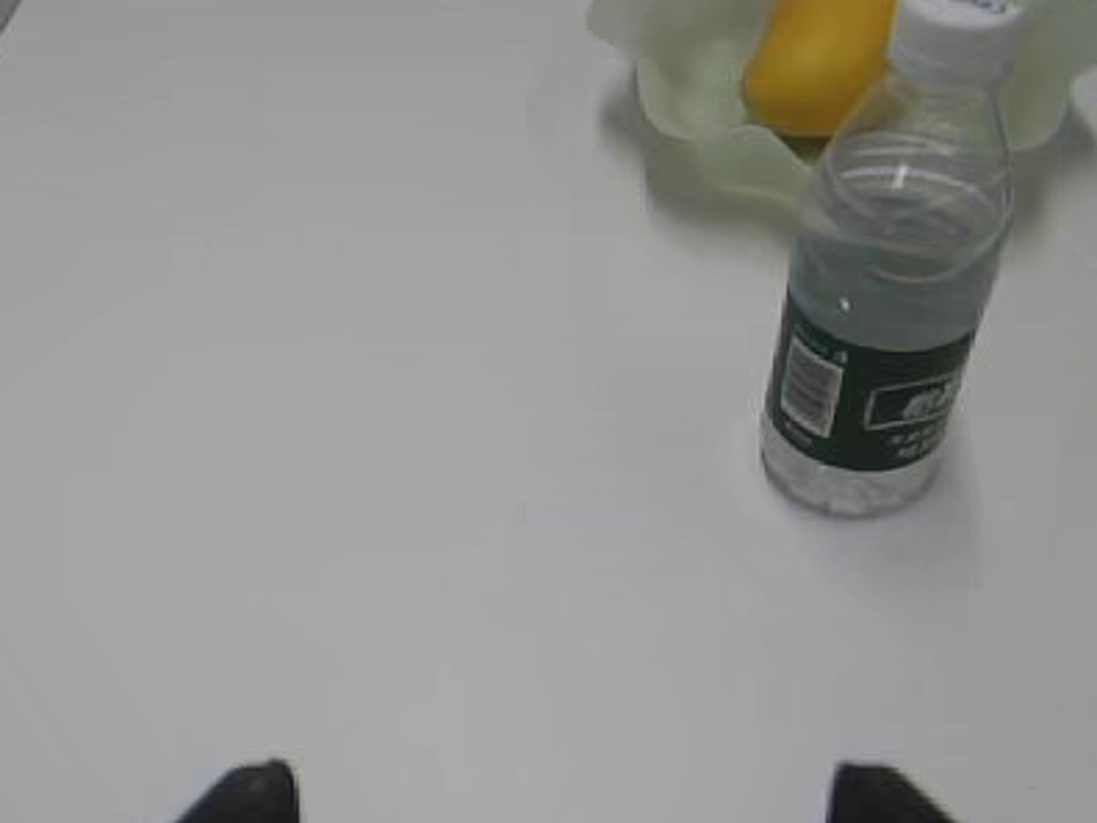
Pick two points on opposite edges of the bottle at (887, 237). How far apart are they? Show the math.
Real size ≈ 5.5 cm
Opposite edges: (801, 215), (994, 265)
Apparent size = √((994 − 801)² + (265 − 215)²) = 199 px
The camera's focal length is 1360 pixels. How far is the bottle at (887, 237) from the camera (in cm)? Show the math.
Depth = focal length × real size ÷ apparent size = 1360 × 5.5 ÷ 199 = 37.6 cm
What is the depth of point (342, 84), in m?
0.627
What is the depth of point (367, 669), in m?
0.415
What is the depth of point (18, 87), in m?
0.628
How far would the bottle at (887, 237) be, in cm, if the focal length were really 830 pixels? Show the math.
Depth = focal length × real size ÷ apparent size = 830 × 5.5 ÷ 199 = 22.9 cm
